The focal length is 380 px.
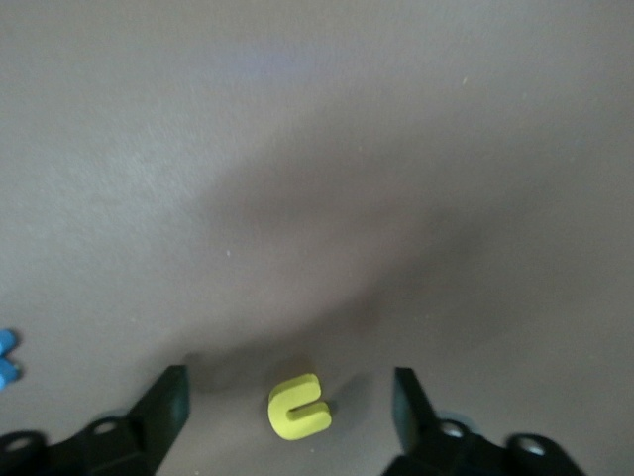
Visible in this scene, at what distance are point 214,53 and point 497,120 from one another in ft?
0.386

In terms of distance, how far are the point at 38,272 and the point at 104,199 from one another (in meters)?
0.039

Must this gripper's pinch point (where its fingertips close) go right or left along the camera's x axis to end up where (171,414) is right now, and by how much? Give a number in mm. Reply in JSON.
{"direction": "left", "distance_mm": 41}

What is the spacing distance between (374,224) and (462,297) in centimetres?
5.1

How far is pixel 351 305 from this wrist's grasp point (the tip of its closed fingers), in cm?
4.0

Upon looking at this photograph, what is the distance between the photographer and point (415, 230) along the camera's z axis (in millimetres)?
162

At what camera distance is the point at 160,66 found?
145 mm

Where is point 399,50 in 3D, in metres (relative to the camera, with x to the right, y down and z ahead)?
(0.032, -0.075, 0.152)

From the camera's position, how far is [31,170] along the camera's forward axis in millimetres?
146

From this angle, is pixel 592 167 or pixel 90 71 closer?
pixel 90 71

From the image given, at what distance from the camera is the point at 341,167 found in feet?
0.512

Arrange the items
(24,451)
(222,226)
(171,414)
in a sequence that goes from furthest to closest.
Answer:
1. (222,226)
2. (171,414)
3. (24,451)

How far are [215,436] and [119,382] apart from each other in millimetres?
47

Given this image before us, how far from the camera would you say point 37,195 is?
14.7 centimetres

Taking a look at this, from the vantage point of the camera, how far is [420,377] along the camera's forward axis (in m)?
0.171

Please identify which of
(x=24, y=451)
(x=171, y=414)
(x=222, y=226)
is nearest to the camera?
(x=24, y=451)

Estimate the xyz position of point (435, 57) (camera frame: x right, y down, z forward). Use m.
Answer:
(0.047, -0.074, 0.153)

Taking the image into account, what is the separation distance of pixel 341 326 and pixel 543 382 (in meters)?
0.100

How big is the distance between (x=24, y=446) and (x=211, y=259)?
8.0 centimetres

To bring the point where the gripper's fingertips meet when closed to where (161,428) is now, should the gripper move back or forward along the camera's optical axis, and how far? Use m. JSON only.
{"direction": "back", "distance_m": 0.038}

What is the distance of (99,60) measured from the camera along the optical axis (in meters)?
0.143

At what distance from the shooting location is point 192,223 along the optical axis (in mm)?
154

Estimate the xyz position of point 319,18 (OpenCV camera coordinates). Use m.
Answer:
(0.000, -0.086, 0.148)

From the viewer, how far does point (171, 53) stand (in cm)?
14.5

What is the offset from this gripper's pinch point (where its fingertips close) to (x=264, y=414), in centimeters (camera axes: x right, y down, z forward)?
(-1.3, 1.7, 0.3)
